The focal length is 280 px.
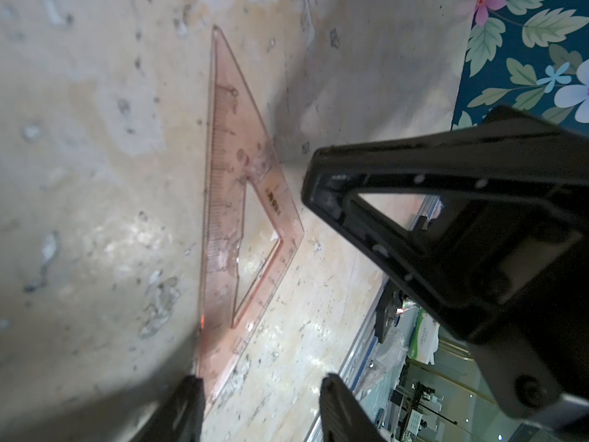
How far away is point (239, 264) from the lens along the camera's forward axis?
0.097m

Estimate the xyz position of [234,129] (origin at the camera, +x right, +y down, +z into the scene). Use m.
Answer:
(-0.018, -0.025, 0.081)

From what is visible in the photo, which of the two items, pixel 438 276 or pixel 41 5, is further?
pixel 438 276

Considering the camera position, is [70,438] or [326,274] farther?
[326,274]

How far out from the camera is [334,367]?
0.793 feet

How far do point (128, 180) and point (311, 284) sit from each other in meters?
0.116

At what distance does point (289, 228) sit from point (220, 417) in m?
0.078

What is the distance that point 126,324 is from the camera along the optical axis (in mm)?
64

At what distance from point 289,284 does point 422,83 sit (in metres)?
0.227

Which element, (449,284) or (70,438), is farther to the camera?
(449,284)

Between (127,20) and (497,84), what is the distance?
2.132 ft

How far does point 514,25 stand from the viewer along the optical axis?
1.619ft

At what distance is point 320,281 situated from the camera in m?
0.169

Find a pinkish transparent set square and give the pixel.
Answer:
[225, 221]

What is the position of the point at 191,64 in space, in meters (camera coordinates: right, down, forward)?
(-0.025, -0.035, 0.065)

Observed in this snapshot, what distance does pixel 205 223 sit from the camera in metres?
0.079

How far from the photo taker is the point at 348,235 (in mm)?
99

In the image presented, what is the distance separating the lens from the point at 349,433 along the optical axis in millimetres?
70
